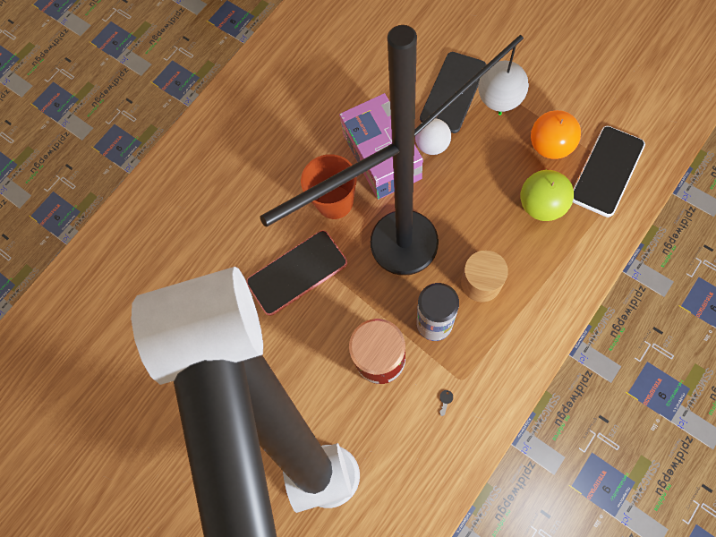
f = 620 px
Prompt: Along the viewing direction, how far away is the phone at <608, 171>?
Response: 38.1 in.

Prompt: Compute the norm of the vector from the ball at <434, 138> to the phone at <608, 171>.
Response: 10.9 in.

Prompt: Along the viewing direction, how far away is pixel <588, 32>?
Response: 41.6 in.

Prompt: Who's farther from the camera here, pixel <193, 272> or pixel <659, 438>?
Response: Pixel <659, 438>.

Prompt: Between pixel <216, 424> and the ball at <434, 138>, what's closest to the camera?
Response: Pixel <216, 424>.

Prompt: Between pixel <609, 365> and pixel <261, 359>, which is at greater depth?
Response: Pixel <609, 365>.

